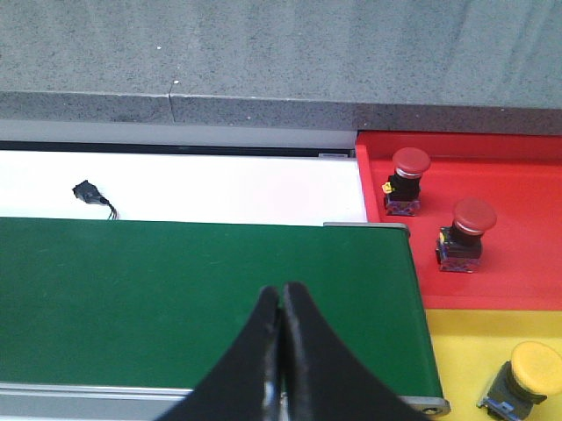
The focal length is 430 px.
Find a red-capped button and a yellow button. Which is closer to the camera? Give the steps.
Red-capped button: pixel (475, 215), depth: about 39.4 cm
Yellow button: pixel (536, 363), depth: about 29.9 cm
Comparison: 29.9 < 39.4
Closer: yellow button
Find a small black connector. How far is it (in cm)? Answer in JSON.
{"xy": [86, 192], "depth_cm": 50.2}
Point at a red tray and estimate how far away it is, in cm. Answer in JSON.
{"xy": [512, 171], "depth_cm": 54.2}
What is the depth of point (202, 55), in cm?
55.6
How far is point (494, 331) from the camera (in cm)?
38.7
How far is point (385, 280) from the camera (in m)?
0.356
